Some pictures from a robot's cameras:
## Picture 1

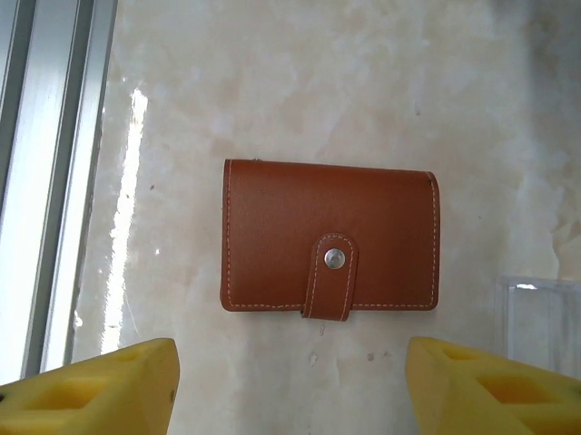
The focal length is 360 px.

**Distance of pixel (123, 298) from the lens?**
7.1in.

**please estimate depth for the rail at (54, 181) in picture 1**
7.1in.

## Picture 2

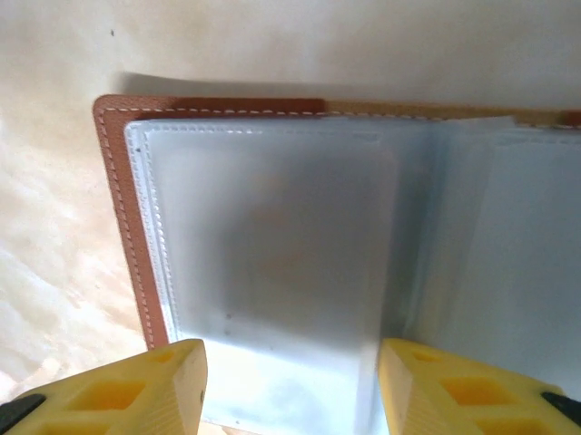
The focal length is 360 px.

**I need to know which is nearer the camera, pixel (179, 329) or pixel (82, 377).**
Pixel (82, 377).

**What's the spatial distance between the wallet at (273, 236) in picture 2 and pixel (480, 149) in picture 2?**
1.9in.

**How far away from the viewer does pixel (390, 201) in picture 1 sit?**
6.9in.

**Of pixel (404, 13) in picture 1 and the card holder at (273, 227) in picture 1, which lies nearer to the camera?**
The card holder at (273, 227) in picture 1.

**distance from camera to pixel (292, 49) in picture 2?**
3.0in.

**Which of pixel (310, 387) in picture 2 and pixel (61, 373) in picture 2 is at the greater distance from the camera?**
Pixel (61, 373) in picture 2.

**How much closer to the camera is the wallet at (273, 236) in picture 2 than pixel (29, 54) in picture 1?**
3.9in.

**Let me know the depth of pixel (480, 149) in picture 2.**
2.6in.

